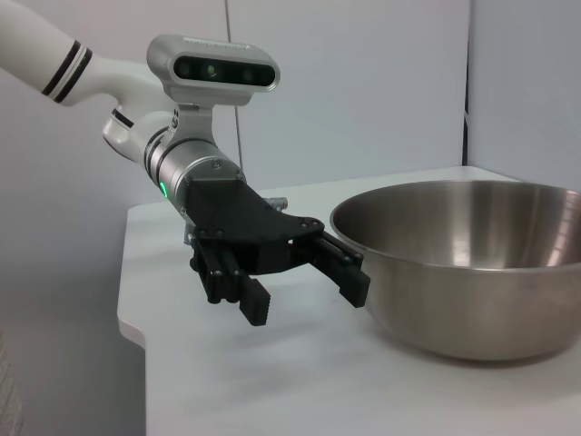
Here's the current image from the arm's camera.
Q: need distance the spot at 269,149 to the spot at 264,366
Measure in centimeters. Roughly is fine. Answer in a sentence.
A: Measured point to point, the spot at 269,149 and the spot at 264,366 are 57 centimeters apart.
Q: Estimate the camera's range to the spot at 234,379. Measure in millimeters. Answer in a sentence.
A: Along the camera's viewing axis, the spot at 234,379 is 439 millimeters out.
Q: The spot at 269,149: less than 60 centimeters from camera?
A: Nope.
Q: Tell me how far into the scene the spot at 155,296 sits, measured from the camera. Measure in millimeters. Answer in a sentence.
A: The spot at 155,296 is at a depth of 593 millimeters.
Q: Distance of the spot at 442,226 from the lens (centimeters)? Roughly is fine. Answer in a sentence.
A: Measured from the camera, the spot at 442,226 is 58 centimeters away.
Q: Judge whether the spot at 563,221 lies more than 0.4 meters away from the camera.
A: Yep.
